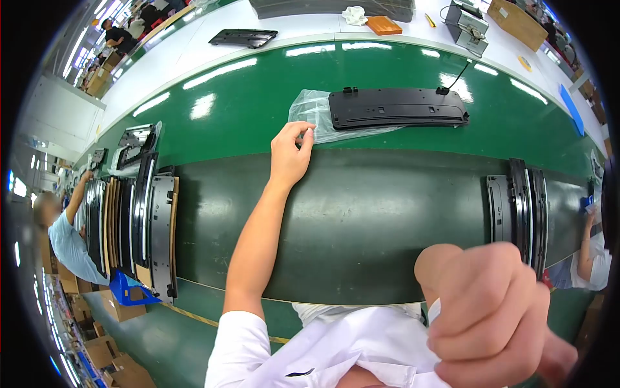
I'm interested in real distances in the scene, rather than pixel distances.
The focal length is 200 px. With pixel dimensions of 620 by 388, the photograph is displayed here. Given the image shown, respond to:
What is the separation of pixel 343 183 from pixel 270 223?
0.544 ft

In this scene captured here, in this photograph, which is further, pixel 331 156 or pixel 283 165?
pixel 331 156

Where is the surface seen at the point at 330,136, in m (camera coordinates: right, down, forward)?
(0.037, -0.153, 0.426)

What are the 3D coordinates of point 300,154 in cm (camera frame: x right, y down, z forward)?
(-2.5, -9.5, 36.5)

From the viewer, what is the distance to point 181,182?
47.0 centimetres

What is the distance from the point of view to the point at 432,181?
37.0 centimetres

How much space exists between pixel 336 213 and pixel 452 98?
433 mm

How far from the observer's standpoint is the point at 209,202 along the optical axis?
457 mm

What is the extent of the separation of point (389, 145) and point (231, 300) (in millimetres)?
456

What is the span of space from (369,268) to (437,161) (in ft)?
0.92

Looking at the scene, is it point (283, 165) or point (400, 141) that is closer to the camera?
point (283, 165)

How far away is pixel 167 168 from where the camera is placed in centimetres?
47.1

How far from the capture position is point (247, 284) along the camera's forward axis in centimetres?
32.6

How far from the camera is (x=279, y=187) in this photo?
1.202 feet

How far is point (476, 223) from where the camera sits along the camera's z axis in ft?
1.12

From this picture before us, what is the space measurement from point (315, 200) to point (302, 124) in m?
0.16

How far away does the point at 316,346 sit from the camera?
10.79 inches

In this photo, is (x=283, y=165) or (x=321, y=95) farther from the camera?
(x=321, y=95)

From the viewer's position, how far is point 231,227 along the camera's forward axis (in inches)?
17.49

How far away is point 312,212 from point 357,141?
0.19 metres

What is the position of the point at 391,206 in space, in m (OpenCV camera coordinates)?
(0.159, 0.003, 0.385)
